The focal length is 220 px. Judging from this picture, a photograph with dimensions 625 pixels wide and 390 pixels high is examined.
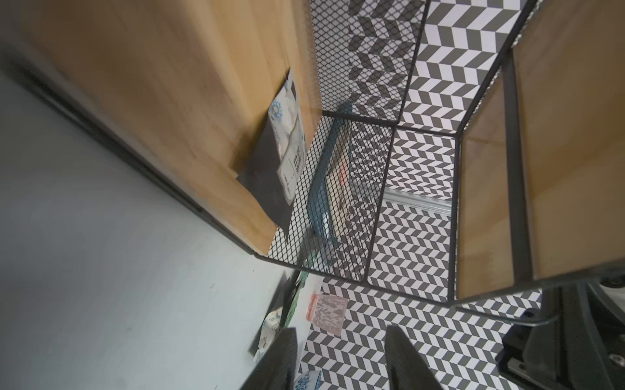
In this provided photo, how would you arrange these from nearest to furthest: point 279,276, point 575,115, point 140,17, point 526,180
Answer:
point 140,17, point 575,115, point 526,180, point 279,276

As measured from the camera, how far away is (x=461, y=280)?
16.7 cm

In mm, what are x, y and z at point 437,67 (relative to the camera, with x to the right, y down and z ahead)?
(186, -209, 356)

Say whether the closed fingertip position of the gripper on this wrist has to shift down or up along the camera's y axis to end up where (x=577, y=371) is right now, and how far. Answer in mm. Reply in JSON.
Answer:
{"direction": "down", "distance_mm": 54}

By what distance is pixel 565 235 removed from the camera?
8.8 cm

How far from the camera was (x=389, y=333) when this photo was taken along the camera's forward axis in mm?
86

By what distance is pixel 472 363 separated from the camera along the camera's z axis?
57.1 cm

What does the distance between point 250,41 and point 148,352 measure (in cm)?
14.7

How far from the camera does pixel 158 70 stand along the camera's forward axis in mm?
71

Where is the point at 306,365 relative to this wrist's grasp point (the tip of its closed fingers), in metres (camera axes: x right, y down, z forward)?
(-0.047, 0.351, 0.482)

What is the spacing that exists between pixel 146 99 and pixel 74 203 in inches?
1.40

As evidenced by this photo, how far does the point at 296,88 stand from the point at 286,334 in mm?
158

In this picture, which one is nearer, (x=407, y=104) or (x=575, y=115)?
(x=575, y=115)

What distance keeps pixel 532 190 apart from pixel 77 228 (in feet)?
0.618

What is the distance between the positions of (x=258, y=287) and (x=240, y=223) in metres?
0.092

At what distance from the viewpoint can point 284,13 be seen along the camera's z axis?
0.135 meters

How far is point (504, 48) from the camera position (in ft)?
0.552

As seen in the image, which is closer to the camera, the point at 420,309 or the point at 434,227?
the point at 420,309

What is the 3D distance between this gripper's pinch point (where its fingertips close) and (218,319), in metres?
0.094

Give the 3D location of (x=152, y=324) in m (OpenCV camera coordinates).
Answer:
(-0.077, 0.051, 0.098)

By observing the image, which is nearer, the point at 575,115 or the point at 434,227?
the point at 575,115

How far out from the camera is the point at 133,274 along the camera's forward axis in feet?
0.278

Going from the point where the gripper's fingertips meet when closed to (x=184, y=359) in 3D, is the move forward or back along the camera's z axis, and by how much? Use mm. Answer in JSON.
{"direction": "forward", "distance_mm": 27}

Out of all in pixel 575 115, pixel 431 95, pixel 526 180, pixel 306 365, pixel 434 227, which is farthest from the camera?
pixel 434 227

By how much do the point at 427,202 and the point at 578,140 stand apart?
692 millimetres

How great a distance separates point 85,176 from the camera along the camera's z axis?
0.065m

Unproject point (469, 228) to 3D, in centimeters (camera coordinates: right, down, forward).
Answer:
(11.4, 1.9, 17.1)
